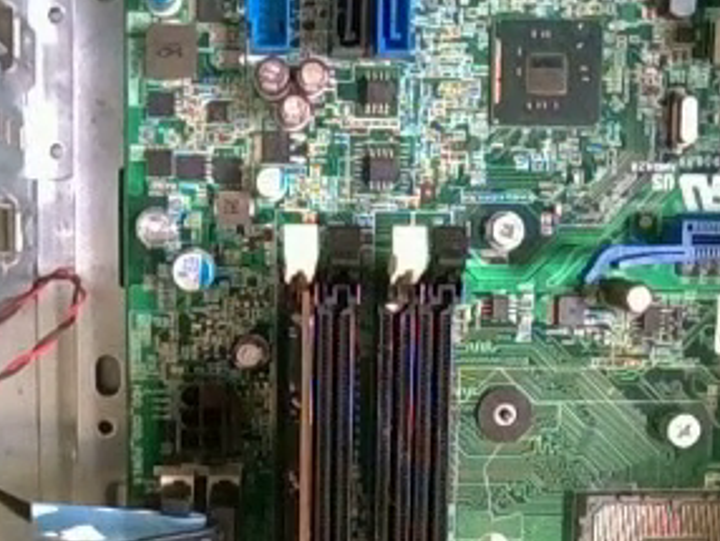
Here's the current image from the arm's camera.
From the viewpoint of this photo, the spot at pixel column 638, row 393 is 8.7 in away.
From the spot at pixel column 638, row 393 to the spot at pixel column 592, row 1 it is 3.3 in.
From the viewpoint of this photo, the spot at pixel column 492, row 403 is 8.4 in away.
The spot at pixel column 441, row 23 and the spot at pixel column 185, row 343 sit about 3.3 in from each other.
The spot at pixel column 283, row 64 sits 7.7 in from the camera.
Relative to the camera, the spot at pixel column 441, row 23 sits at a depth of 8.3 in.
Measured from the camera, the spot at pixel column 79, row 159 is 8.3 in away.
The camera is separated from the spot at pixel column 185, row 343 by 8.1 in.
